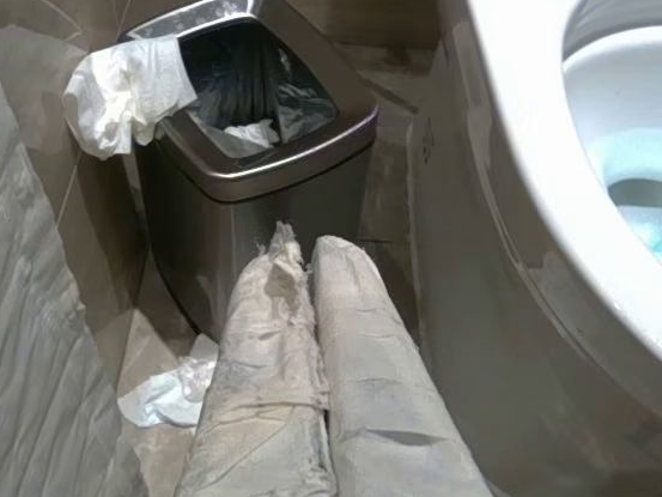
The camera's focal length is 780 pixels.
- I want to know how far the spot at pixel column 384, row 226 is from the camera.
(A) 470 millimeters (B) 685 millimeters (C) 998 millimeters (D) 322 millimeters
- (C)
- The spot at pixel column 292, row 122 — depth?
(A) 764 millimeters (B) 1072 millimeters
- (A)
- Which is at a greater distance from the camera, the spot at pixel column 17, row 386 or the spot at pixel column 249, row 26?
(A) the spot at pixel column 249, row 26 (B) the spot at pixel column 17, row 386
- (A)
